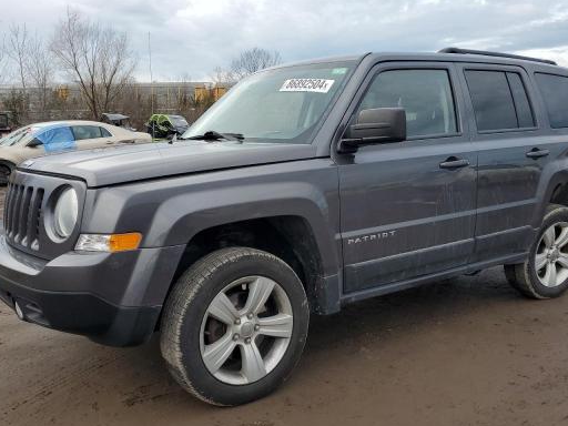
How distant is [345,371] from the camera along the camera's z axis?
11.9ft

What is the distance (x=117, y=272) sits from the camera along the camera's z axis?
9.14 ft

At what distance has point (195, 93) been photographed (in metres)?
42.6

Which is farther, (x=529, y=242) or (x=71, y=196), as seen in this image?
(x=529, y=242)

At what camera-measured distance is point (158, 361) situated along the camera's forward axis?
3.83 meters

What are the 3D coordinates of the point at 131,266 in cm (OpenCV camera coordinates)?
(-74, 26, 281)

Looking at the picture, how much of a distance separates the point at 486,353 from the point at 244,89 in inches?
103

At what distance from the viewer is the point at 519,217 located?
4535 millimetres

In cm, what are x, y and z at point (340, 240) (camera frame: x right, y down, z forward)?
(34, 16, 347)

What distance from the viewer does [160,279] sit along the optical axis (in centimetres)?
289

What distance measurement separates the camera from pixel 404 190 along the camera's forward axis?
3.74 metres

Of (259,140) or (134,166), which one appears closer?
(134,166)

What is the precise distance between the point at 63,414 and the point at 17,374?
715 mm

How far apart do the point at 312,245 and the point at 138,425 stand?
136 centimetres

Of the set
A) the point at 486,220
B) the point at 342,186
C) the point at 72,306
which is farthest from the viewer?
the point at 486,220

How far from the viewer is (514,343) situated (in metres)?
4.03

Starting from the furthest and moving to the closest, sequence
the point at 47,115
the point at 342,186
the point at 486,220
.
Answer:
the point at 47,115 > the point at 486,220 > the point at 342,186

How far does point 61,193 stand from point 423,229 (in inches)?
88.6

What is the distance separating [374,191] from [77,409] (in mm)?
2135

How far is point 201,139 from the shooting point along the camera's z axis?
4049 mm

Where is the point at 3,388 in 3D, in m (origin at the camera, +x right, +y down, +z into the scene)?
(-1.68, 1.05, 3.49)

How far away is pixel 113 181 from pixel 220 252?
26.7 inches

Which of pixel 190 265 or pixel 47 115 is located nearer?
pixel 190 265
